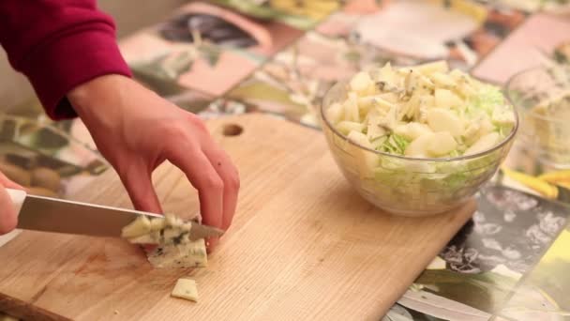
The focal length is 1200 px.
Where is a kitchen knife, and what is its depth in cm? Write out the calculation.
Pixel: (83, 217)
Endpoints: (14, 207), (222, 234)
Size in pixels = sqrt((222 - 14)^2 + (234 - 207)^2) = 210 px
Physical size ≈ 19.0 cm
Distance = focal length * physical size / size in pixels = 1200 * 19.0 / 210 = 108.6 cm
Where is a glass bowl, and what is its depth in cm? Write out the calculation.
Pixel: (410, 173)
Endpoints: (331, 152), (479, 186)
Size in pixels = sqrt((479 - 331)^2 + (186 - 152)^2) = 152 px
Physical size ≈ 14.4 cm
Distance = focal length * physical size / size in pixels = 1200 * 14.4 / 152 = 113.7 cm
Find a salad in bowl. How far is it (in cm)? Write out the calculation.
Pixel: (418, 136)
Endpoints: (324, 130), (512, 140)
Size in pixels = sqrt((512 - 324)^2 + (140 - 130)^2) = 188 px
Physical size ≈ 17.9 cm
Distance = focal length * physical size / size in pixels = 1200 * 17.9 / 188 = 114.3 cm
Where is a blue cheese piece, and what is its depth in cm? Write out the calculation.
Pixel: (180, 255)
Endpoints: (148, 258), (206, 252)
Size in pixels = sqrt((206 - 148)^2 + (258 - 252)^2) = 58 px
Physical size ≈ 5.4 cm
Distance = focal length * physical size / size in pixels = 1200 * 5.4 / 58 = 111.7 cm
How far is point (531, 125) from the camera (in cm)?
128.8
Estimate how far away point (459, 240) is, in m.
1.172
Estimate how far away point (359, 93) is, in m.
1.182
